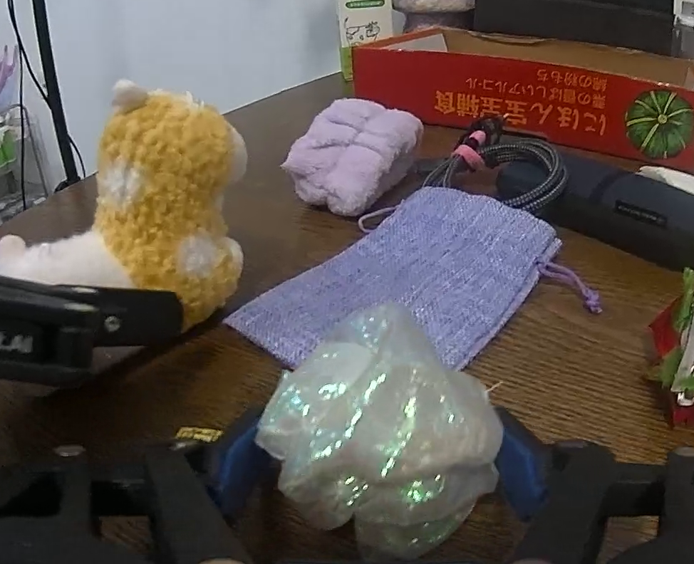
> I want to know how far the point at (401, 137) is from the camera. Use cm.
31.5 cm
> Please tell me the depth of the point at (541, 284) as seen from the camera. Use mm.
238 mm
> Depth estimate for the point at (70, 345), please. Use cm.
11.7 cm
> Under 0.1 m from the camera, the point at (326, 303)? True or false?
false
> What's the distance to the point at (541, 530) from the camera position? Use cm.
6.4 cm
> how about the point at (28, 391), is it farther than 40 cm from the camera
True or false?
false
